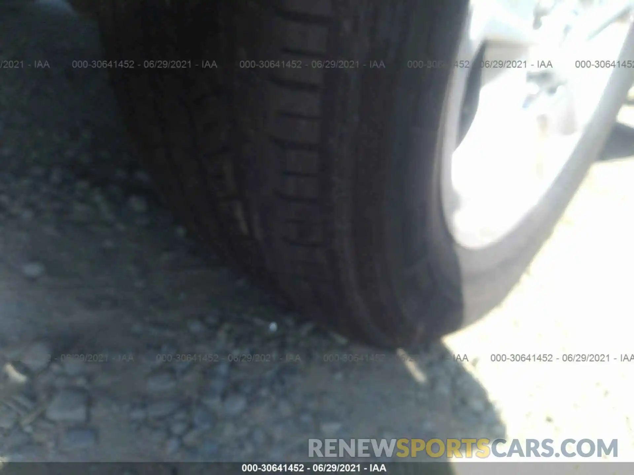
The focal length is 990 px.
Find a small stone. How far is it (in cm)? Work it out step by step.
Pixel: (68, 406)
Edges: (46, 413), (87, 400)
Apparent span = √((87 − 46)² + (413 − 400)²) = 43 px
True span ≈ 3.5 cm
Distance = focal length × true span / apparent span = 990 × 3.5 / 43 = 80.6 cm
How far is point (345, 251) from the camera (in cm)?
72.5
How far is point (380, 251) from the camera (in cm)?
72.7
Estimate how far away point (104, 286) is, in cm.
89.9
